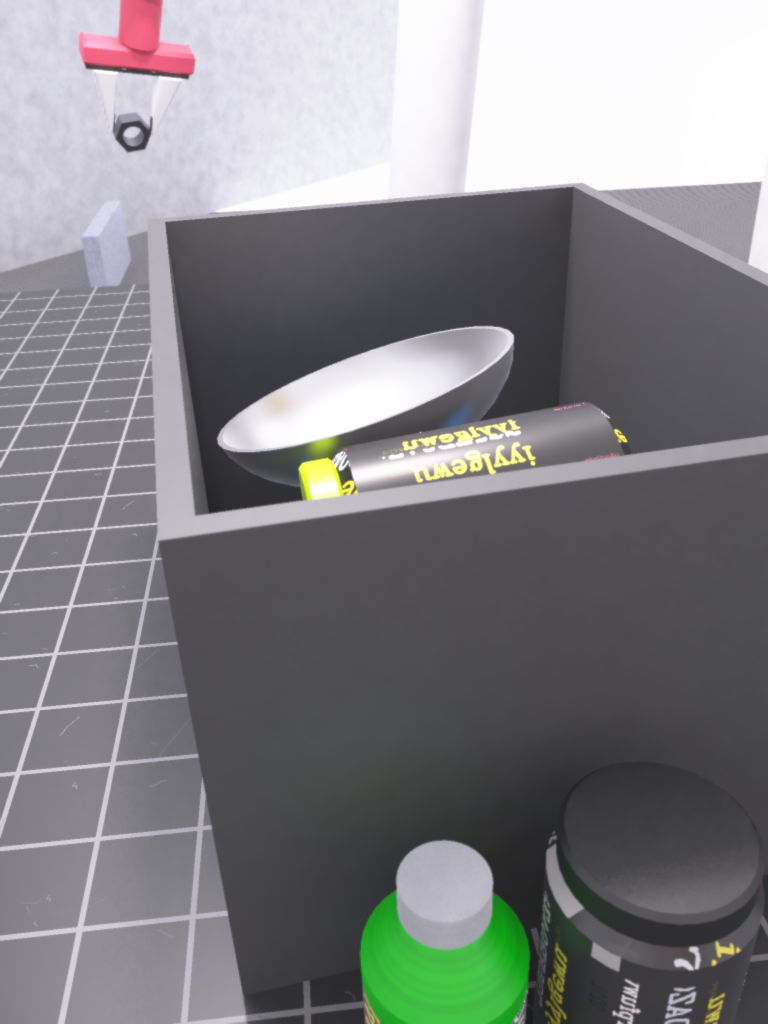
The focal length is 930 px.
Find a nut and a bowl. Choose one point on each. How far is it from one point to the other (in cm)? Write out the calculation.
Nut: at (136, 141), depth ≈ 116.2 cm
Bowl: at (371, 399), depth ≈ 56.9 cm
Offset in the image plane ≈ 49.4 cm
Depth offset = 116.2 - 56.9 = 59.3 cm
Straight-line distance = √(offset in the image plane² + depth offset²) = √(49.4² + 59.3²) = 77.2 cm
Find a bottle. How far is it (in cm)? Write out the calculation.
Location: (444, 945)
Opposite edges: (363, 932), (524, 932)
Size in the image = 524 - 363 = 161 px
Actual size ≈ 5.3 cm
Distance = focal length · actual size / size in the image = 930 · 5.3 / 161 = 30.6 cm
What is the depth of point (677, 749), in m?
0.364
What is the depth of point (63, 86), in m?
3.888
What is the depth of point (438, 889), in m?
0.288
